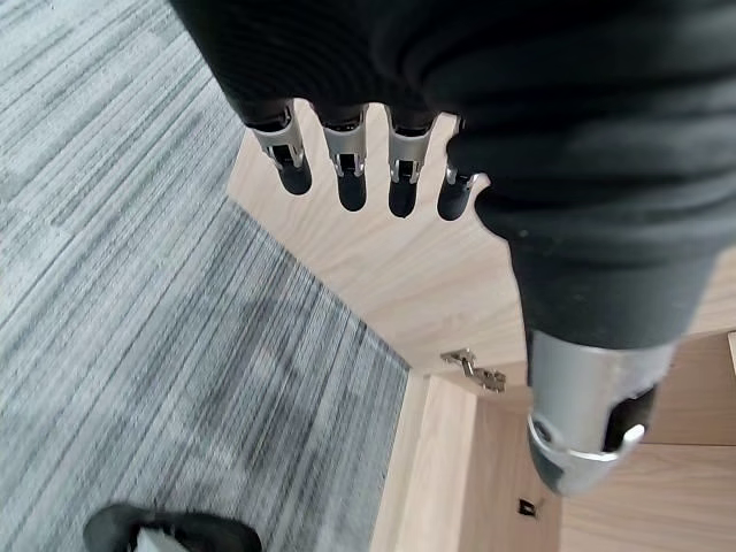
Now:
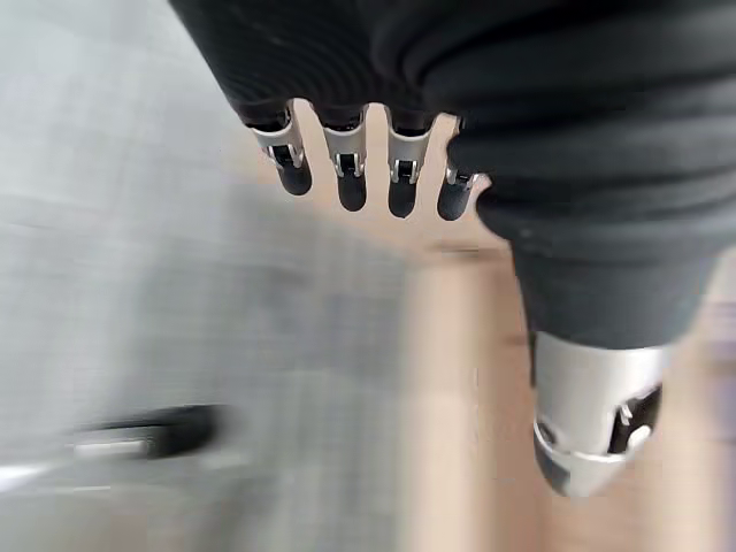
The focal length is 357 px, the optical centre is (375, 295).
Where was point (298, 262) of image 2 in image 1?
[226, 308]
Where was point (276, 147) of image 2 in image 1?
on the gripper
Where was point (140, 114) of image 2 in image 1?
[117, 85]
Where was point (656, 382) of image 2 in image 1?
on the gripper
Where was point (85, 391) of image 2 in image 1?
out of view
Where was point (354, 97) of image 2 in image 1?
on the gripper
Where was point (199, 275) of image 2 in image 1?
[83, 279]
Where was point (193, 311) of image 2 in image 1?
[48, 322]
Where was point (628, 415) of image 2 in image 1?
on the gripper
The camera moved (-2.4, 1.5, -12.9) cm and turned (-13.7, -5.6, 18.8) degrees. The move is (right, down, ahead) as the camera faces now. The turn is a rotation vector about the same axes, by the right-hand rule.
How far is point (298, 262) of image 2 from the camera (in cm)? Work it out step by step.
Same point in image 1: (226, 308)
Lens distortion: small
With the camera's turn undone = (226, 308) rotated by (13.7, 5.6, -18.8) degrees = (262, 265)
Shift in x = 262 - 298 = -36 px
Pixels from centre = 262 - 375 = -113 px
Depth = (focal length * move right - pixels from centre * move ahead) / shift = (357 * (-2.4) - (-113) * (-12.9)) / (-36) = (-856.8 - 1457.7) / (-36) = -2314.5 / (-36) = 64.3 cm
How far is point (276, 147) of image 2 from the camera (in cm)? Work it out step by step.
Same point in image 1: it moves with the camera, so can't triangulate
Depth: about 14.5 cm
